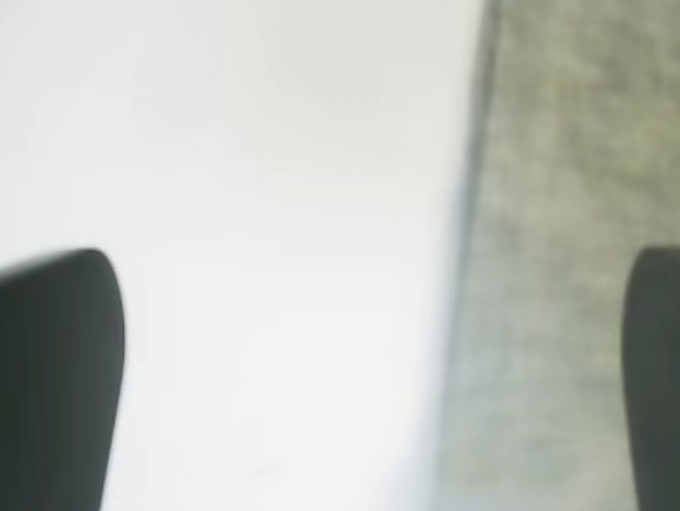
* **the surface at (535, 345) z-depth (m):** 0.220
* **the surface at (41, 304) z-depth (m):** 0.090
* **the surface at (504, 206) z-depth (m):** 0.236
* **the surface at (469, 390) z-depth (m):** 0.217
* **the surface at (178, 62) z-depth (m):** 0.258
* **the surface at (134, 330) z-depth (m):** 0.227
